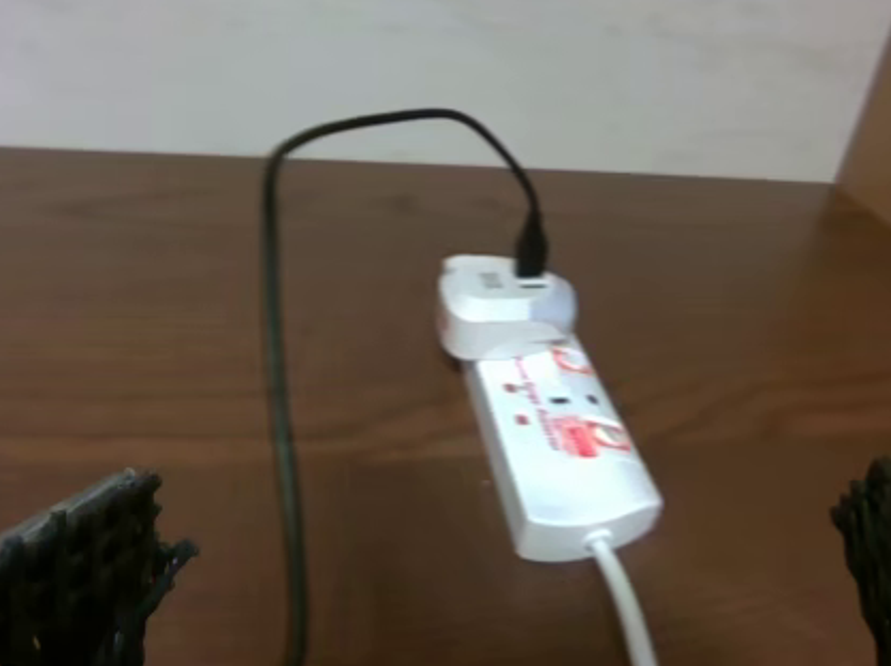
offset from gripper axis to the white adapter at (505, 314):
right: 0.7 cm, then down: 8.6 cm
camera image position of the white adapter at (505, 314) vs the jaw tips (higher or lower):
higher
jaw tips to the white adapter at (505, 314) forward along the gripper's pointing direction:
23.3 cm
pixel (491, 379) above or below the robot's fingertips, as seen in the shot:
above
